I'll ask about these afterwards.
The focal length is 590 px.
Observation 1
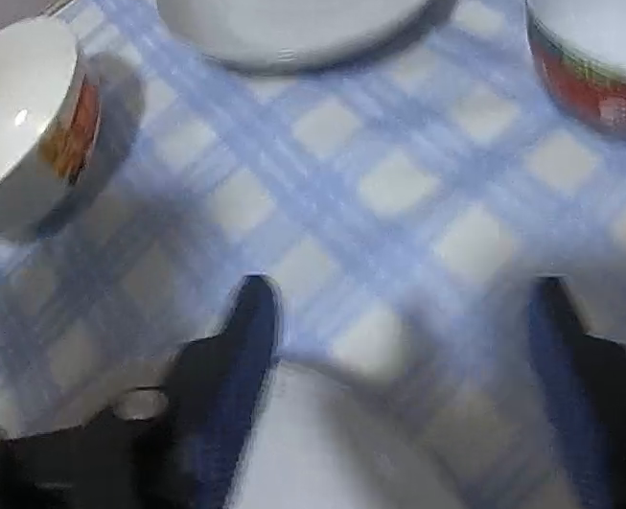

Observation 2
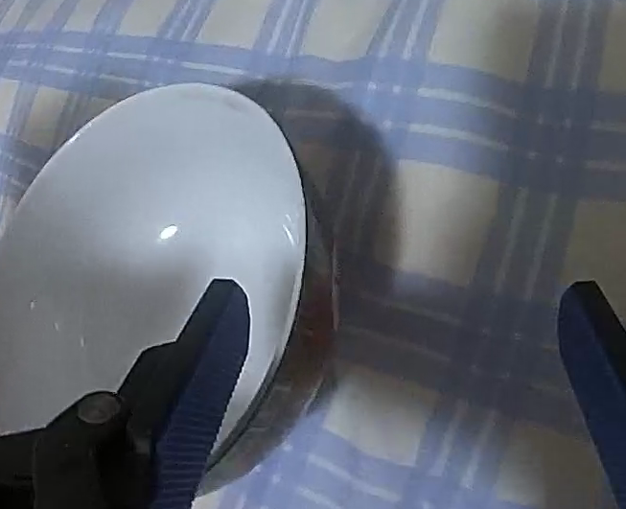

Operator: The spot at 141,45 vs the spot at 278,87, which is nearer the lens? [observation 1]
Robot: Looks like the spot at 278,87.
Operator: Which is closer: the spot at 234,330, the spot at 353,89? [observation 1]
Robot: Should be the spot at 234,330.
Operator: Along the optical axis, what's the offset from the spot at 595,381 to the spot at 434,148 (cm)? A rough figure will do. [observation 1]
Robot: Around 19 centimetres deeper.
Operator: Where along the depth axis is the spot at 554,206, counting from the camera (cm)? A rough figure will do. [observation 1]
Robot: Approximately 24 centimetres.
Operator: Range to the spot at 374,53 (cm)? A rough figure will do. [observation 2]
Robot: Roughly 17 centimetres from the viewpoint.
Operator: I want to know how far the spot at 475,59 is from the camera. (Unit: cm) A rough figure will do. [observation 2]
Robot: It's roughly 15 centimetres from the lens.
